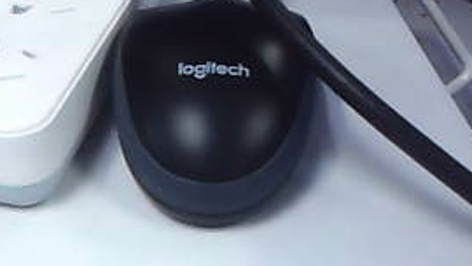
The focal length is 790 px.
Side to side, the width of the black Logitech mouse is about 6.0 cm.
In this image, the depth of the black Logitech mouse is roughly 21.8 cm.
